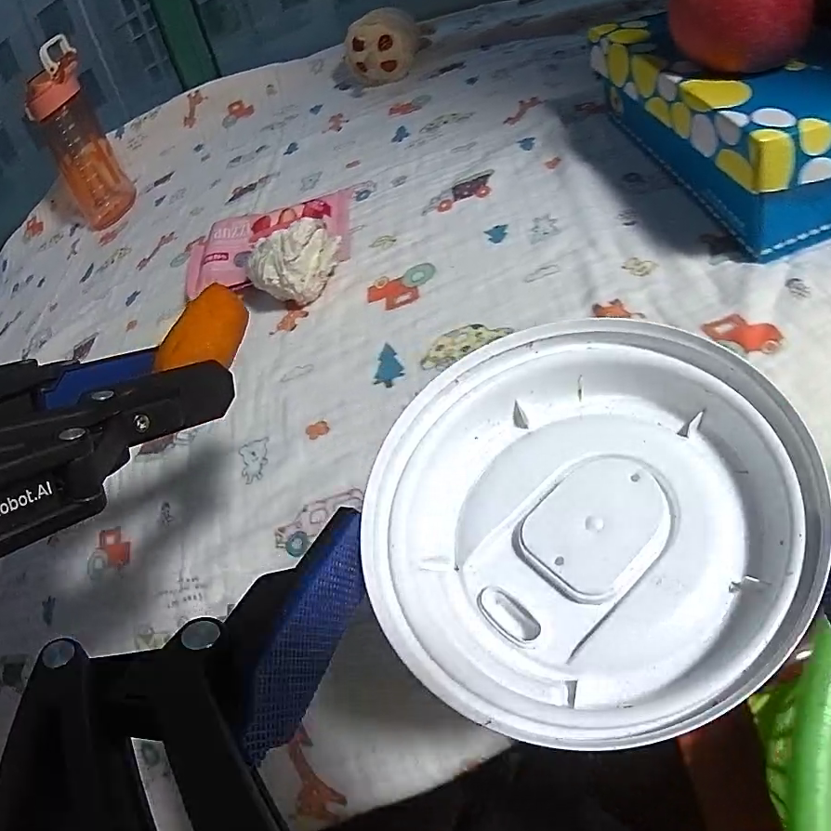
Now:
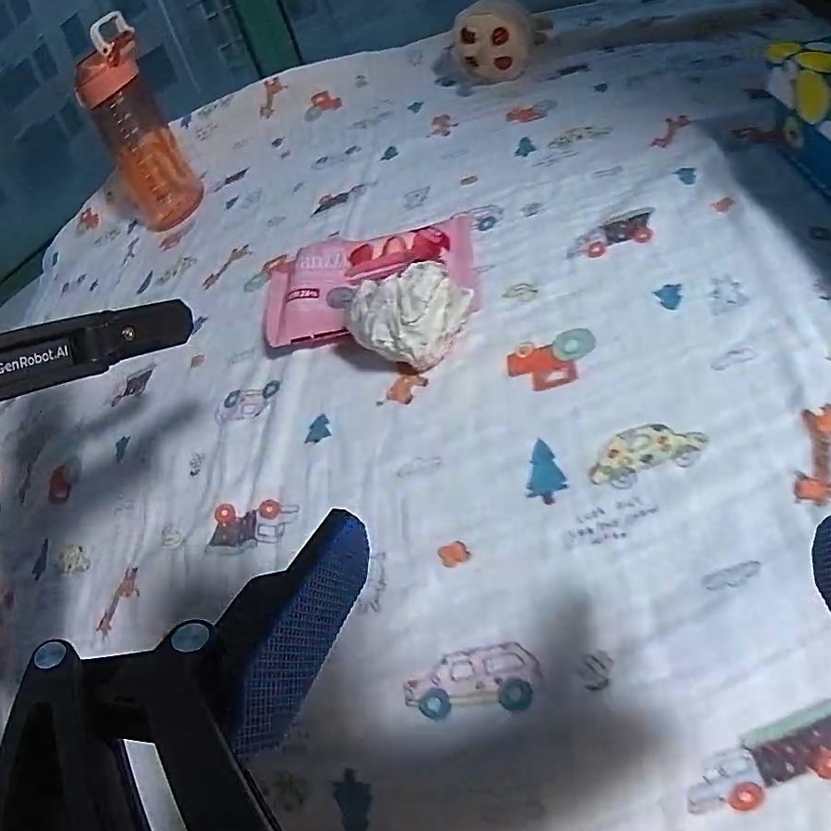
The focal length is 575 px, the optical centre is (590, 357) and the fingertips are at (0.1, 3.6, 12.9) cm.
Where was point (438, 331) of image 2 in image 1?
[313, 269]
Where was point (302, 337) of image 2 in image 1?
[213, 288]
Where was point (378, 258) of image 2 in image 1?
[274, 226]
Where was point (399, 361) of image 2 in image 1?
[286, 298]
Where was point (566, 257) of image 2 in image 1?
[421, 213]
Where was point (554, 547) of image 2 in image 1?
[391, 416]
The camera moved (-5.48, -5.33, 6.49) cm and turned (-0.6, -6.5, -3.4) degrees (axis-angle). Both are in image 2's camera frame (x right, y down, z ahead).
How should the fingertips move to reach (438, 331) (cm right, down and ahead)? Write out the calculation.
In image 1: (313, 269)
Lens distortion: too large to triangulate
Depth by eye ≈ 27.2 cm
Right of the camera ≈ -7.4 cm
Down from the camera ≈ -1.3 cm
From the fingertips = (right, down, depth) - fingertips = (-7.4, -1.3, 27.2) - (0.1, 3.6, 12.9) = (-7.5, -4.9, 14.3) cm
Would closing now pinch that exact spot? no
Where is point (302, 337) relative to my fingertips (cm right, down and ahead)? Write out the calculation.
In image 1: (213, 288)
Lens distortion: too large to triangulate
Depth by eye ≈ 30.1 cm
Right of the camera ≈ -16.6 cm
Down from the camera ≈ -1.1 cm
From the fingertips = (right, down, depth) - fingertips = (-16.6, -1.1, 30.1) - (0.1, 3.6, 12.9) = (-16.7, -4.7, 17.2) cm
Would closing now pinch that exact spot? no
